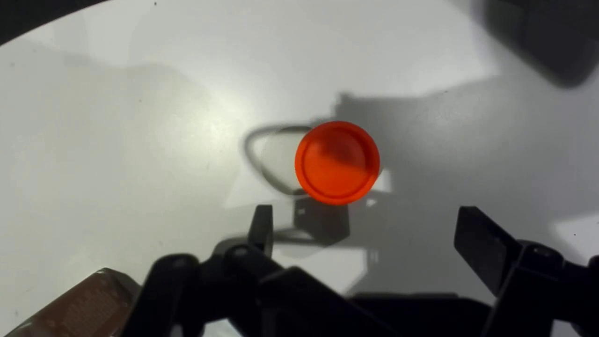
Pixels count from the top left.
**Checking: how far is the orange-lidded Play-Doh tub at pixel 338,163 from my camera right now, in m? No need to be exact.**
Its depth is about 0.21 m.

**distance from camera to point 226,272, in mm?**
Approximately 110 mm.

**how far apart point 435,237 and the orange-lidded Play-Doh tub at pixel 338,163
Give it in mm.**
It's about 115 mm.

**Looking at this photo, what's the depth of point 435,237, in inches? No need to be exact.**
That's 11 in.

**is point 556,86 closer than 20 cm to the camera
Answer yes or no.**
no

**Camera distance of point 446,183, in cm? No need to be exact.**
About 26 cm from the camera.

